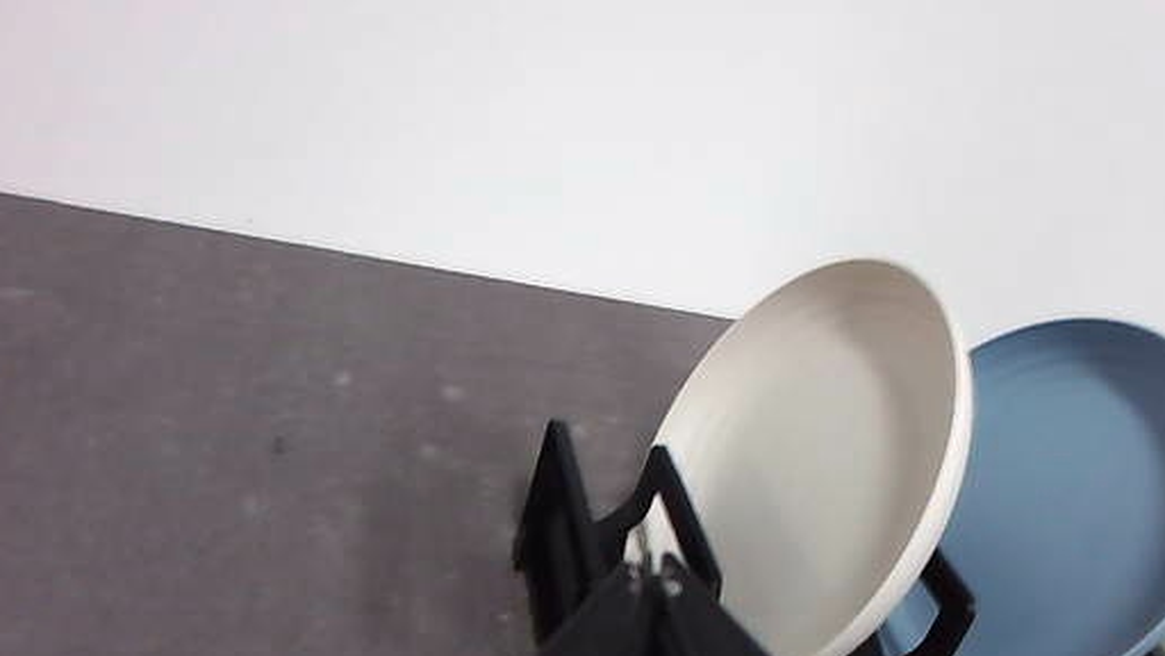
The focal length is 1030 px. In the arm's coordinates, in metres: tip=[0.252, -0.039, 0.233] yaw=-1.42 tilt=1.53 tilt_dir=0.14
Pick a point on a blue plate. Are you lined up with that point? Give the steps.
Blue plate: at (1093, 504)
Spot straight below the gripper: below the picture
Gap right in the picture ~ 0.239 m
Gap up in the picture ~ 0.307 m
Picture right, in the arm's axes = (cos(yaw), sin(yaw)) = (cos(-1.42), sin(-1.42)) = (0.150, -0.989)
Picture up, in the arm's axes = (-sin(yaw), cos(yaw)) = (0.989, 0.150)
Move = gap right * picture right + gap up * picture up = 0.239 * (0.150, -0.989) + 0.307 * (0.989, 0.150) = (0.339, -0.190) m
New position = tip + move = (0.252, -0.039) + (0.339, -0.190) = (0.591, -0.229) m
Distance to move = sqrt(0.339**2 + (-0.190)**2) = 0.389 m
Lined up (within 0.02 m)? 0.389 >= 0.02, so no
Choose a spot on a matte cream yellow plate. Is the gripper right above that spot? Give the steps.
Matte cream yellow plate: at (829, 447)
Spot straight below the gripper: below the picture
Gap right in the picture ~ 0.112 m
Gap up in the picture ~ 0.305 m
Picture right, in the arm's axes = (cos(yaw), sin(yaw)) = (cos(-1.42), sin(-1.42)) = (0.150, -0.989)
Picture up, in the arm's axes = (-sin(yaw), cos(yaw)) = (0.989, 0.150)
Move = gap right * picture right + gap up * picture up = 0.112 * (0.150, -0.989) + 0.305 * (0.989, 0.150) = (0.318, -0.065) m
New position = tip + move = (0.252, -0.039) + (0.318, -0.065) = (0.570, -0.104) m
Distance to move = sqrt(0.318**2 + (-0.065)**2) = 0.325 m
Lined up (within 0.02 m)? 0.325 >= 0.02, so no
